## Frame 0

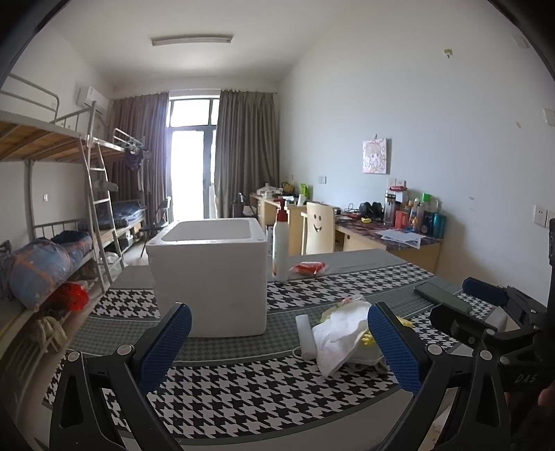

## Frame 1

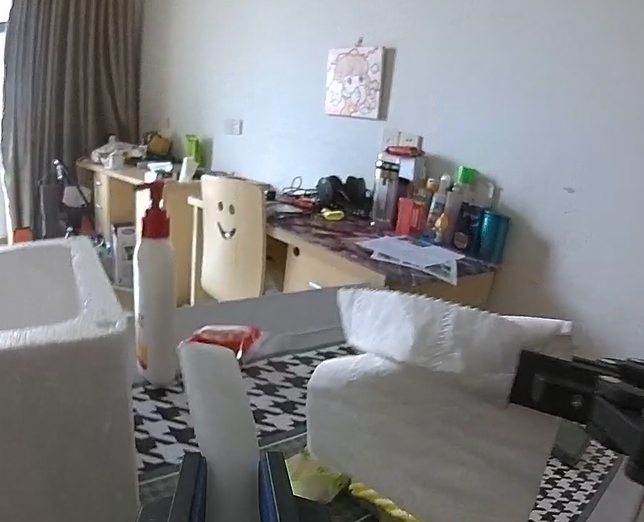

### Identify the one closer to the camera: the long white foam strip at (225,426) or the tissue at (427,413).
The long white foam strip is nearer the lens.

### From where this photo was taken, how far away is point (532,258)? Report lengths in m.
Its depth is about 1.207 m.

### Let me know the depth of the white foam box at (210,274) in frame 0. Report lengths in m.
I'd estimate 0.277 m.

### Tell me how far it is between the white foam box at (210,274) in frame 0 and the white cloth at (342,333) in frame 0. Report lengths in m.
Around 0.193 m, point to point.

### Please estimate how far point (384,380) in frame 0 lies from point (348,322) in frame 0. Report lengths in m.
Somewhere around 0.104 m.

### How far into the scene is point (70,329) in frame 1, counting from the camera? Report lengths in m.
Close to 0.166 m.

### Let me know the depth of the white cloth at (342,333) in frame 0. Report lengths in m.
It's roughly 0.252 m from the lens.

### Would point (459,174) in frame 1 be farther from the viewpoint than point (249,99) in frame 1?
Nope.

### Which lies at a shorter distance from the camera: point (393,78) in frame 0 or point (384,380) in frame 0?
It's point (384,380) in frame 0.

